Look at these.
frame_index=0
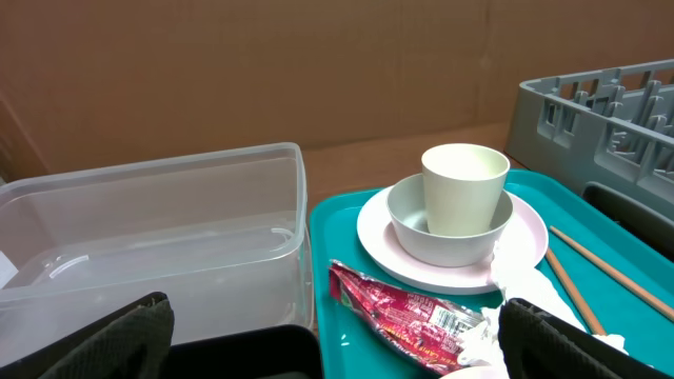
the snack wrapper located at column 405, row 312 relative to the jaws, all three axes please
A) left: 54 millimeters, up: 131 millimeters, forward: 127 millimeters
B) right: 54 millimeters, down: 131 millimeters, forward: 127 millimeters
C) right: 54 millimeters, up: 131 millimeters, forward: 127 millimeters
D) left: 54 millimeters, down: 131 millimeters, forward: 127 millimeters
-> B)
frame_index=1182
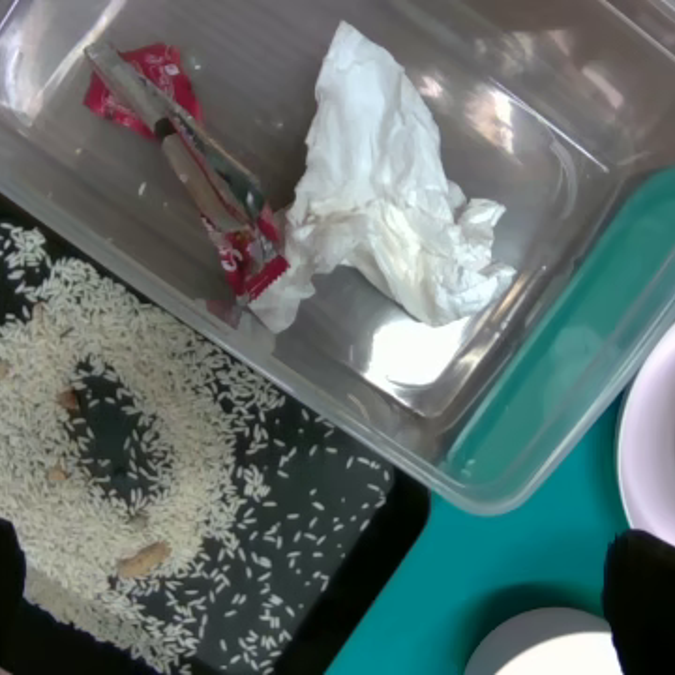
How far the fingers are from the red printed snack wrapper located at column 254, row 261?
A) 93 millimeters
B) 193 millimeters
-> B)
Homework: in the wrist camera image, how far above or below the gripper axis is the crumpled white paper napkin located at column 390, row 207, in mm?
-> up: 7 millimeters
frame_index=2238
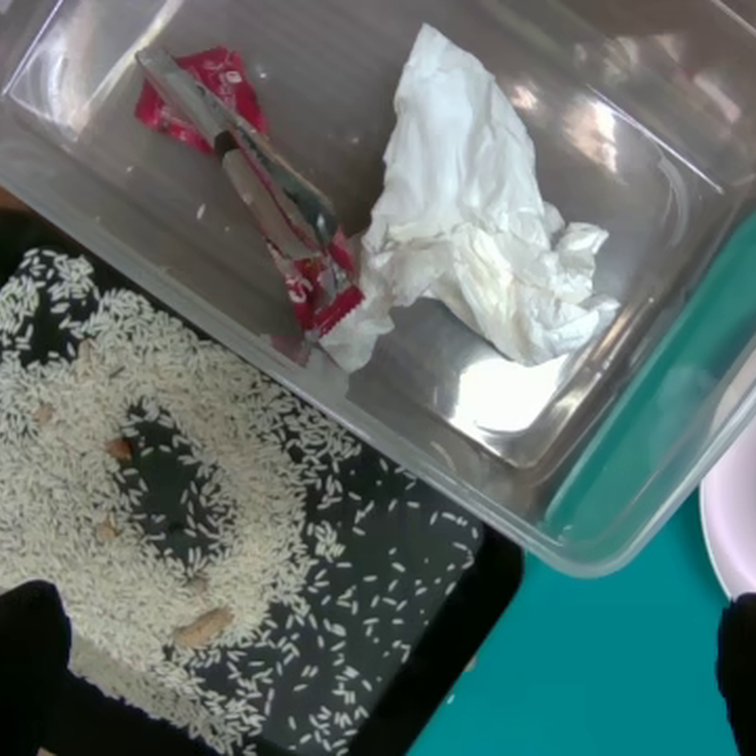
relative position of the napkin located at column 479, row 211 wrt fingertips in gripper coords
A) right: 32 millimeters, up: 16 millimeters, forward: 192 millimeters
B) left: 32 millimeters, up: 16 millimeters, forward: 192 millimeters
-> A)
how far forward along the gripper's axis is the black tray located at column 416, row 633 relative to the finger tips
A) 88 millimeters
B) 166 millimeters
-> B)
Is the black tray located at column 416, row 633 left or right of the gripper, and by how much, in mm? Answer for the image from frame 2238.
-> right: 10 millimeters
